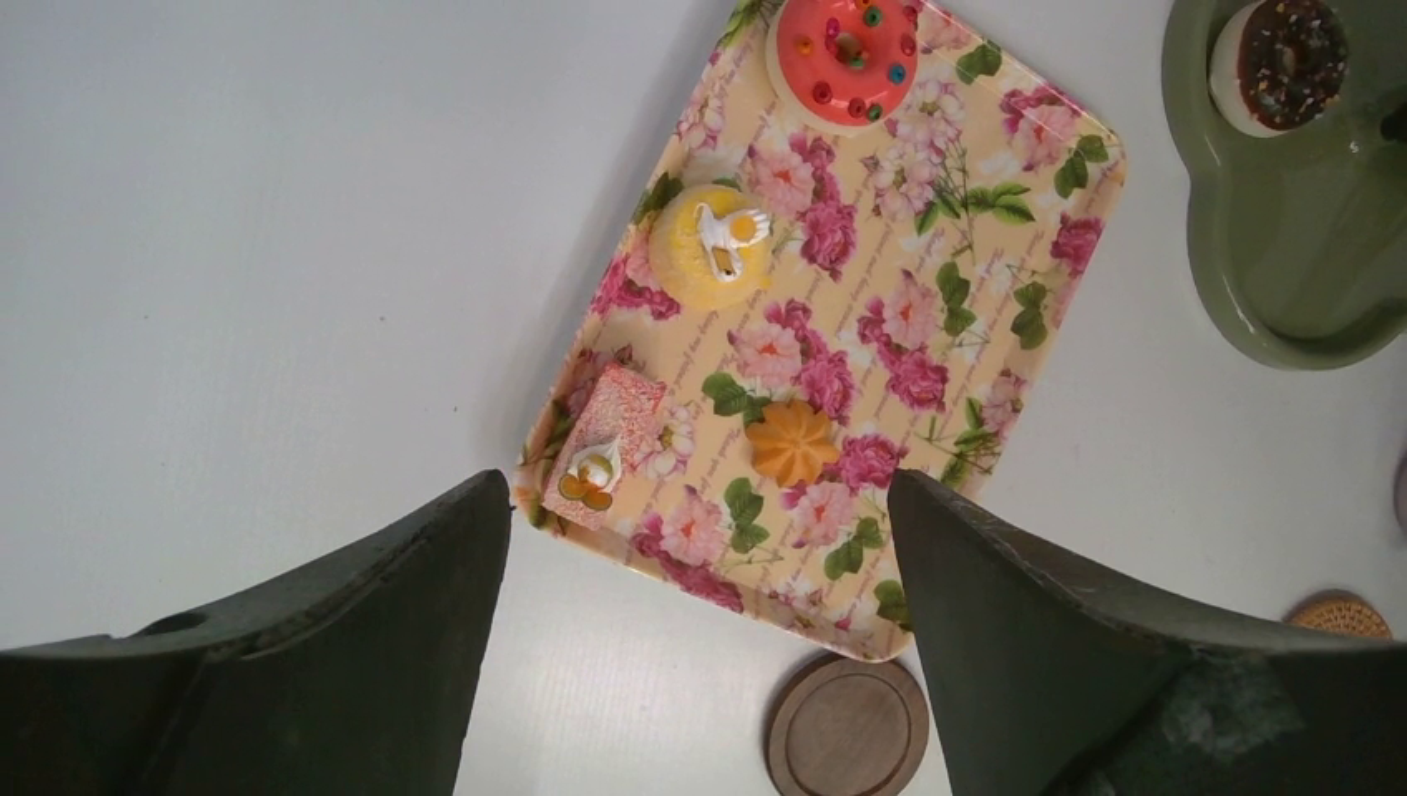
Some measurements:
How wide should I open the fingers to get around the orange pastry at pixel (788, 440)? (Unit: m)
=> ~0.039 metres
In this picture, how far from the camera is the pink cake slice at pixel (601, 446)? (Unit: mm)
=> ~287 millimetres
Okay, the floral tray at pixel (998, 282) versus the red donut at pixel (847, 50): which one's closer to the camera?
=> the red donut
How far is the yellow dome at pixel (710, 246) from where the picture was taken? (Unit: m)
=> ~0.294 metres
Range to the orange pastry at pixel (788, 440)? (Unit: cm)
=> ~33.1 centimetres
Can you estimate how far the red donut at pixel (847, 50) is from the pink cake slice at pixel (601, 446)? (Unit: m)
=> ~0.198 metres
